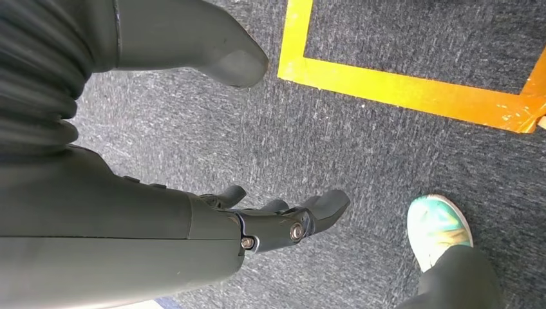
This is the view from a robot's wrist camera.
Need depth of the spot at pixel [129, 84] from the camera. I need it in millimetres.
Roughly 826 mm.

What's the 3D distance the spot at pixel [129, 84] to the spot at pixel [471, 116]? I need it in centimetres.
Somewhere around 82.9 cm.

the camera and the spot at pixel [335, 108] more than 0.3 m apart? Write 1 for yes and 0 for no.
1

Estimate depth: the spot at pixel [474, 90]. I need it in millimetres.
Close to 436 mm.

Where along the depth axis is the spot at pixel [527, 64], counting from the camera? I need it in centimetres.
Around 39.9 cm.

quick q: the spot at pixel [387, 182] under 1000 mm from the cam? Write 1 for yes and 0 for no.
1

